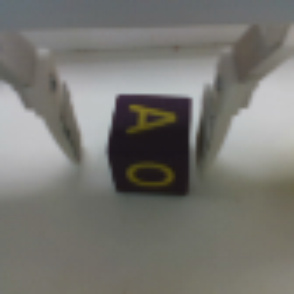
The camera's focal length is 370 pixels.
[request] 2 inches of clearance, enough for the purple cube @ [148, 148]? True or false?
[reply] true
